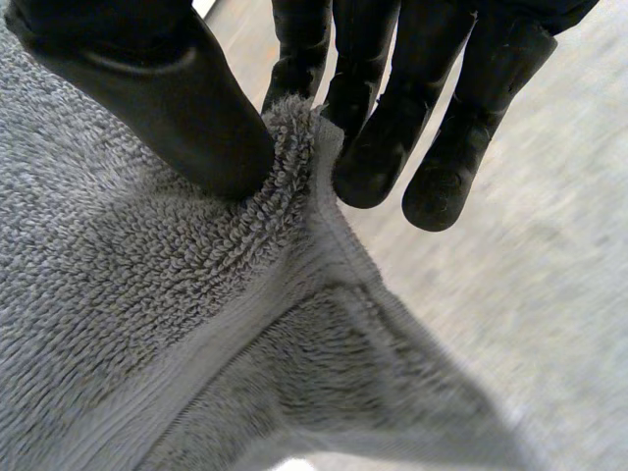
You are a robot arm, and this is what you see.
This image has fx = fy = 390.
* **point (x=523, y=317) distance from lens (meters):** 0.574
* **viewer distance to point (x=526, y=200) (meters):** 0.588
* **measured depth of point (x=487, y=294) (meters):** 0.597
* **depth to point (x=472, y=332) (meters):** 0.602
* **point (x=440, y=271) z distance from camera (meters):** 0.629
